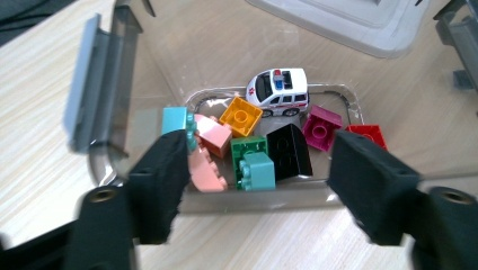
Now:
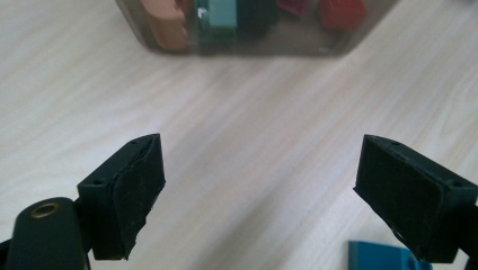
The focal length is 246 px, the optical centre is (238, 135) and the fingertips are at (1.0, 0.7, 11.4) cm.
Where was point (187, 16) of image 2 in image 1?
[230, 184]
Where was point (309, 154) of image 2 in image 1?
out of view
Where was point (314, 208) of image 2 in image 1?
out of view
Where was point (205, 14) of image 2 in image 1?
[247, 181]
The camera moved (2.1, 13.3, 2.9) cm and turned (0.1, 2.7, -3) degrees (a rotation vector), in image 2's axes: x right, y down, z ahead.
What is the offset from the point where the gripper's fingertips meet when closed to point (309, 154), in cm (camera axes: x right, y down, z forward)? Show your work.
In image 1: out of view, so can't triangulate
Depth ≈ 18.6 cm
Right of the camera = (x - centre x) × depth / focal length = (309 - 238) × 18.6 / 246 = 5.4 cm
Down from the camera = (y - centre y) × depth / focal length = (154 - 135) × 18.6 / 246 = 1.4 cm
From the fingertips = (right, down, depth) - fingertips = (5.4, 1.4, 18.6) - (1.0, 0.7, 11.4) = (4.4, 0.7, 7.2) cm
Is that point where the fingertips would close? no
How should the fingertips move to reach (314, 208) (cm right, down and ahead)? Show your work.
In image 1: out of view, so can't triangulate
Depth ≈ 17.1 cm
Right of the camera = (x - centre x) × depth / focal length = (314 - 238) × 17.1 / 246 = 5.3 cm
Down from the camera = (y - centre y) × depth / focal length = (208 - 135) × 17.1 / 246 = 5.1 cm
From the fingertips = (right, down, depth) - fingertips = (5.3, 5.1, 17.1) - (1.0, 0.7, 11.4) = (4.3, 4.4, 5.7) cm
Is that point where the fingertips would close? no
